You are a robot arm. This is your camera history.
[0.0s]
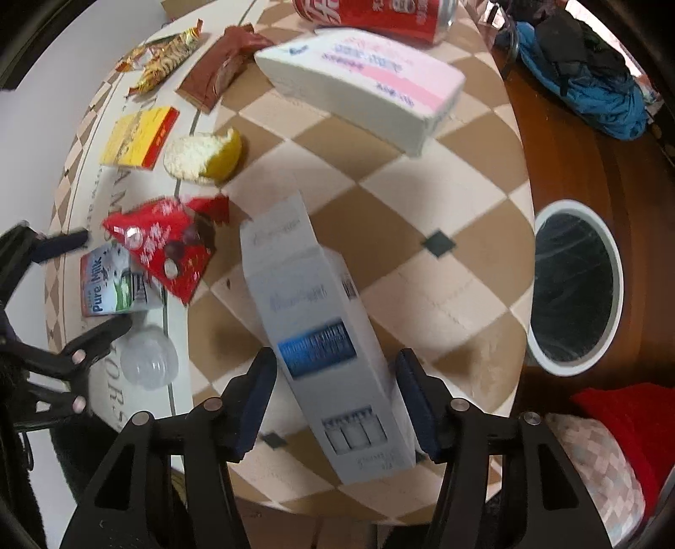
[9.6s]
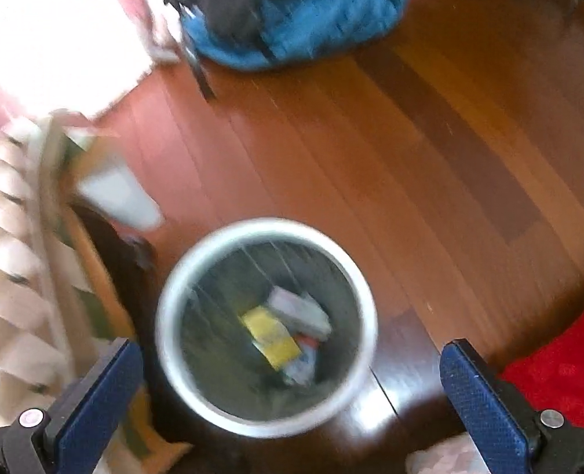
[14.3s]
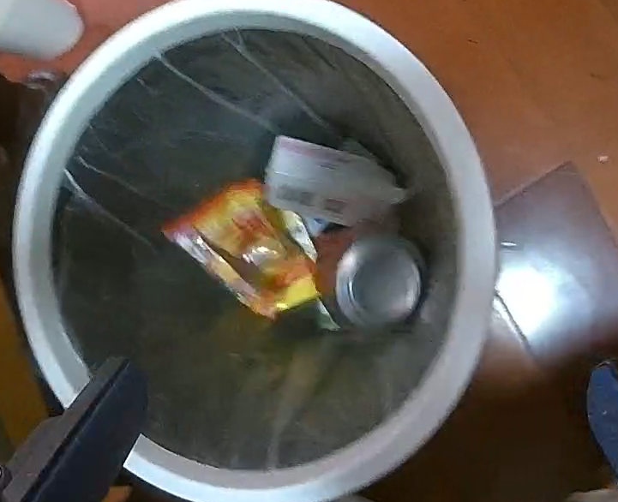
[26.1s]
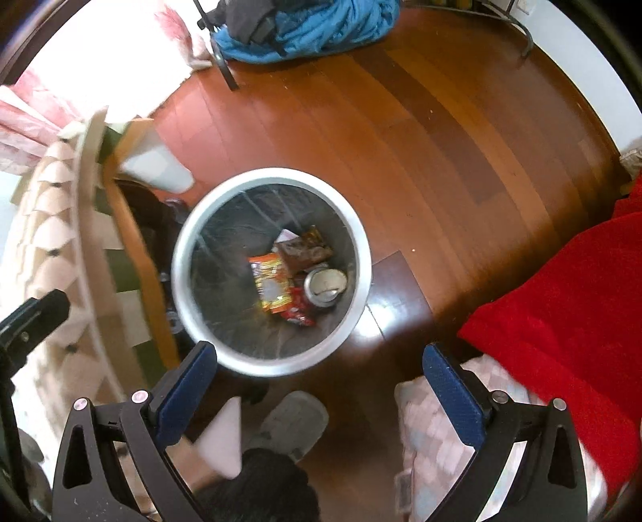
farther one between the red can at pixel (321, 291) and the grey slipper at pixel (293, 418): grey slipper
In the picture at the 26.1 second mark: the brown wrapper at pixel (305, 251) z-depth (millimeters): 428
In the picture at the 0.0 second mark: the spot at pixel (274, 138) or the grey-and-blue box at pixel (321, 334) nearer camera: grey-and-blue box at pixel (321, 334)
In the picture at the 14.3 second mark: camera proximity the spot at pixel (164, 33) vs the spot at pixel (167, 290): spot at pixel (164, 33)
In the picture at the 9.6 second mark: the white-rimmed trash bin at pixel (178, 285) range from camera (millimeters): 416
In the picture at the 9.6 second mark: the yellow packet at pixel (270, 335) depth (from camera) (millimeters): 556
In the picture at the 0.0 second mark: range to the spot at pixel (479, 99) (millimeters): 107
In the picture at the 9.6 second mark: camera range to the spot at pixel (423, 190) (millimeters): 703
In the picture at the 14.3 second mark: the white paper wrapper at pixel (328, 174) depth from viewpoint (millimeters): 384
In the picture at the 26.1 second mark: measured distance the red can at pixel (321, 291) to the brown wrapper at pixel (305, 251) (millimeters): 84
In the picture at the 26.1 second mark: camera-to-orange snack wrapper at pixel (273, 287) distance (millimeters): 455
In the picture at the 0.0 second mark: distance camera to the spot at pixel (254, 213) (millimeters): 127
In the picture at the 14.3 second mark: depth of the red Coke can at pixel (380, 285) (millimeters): 325
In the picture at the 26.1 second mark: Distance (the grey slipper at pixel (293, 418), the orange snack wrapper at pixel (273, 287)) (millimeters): 289
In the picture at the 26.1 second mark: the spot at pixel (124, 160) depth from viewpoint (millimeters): 359
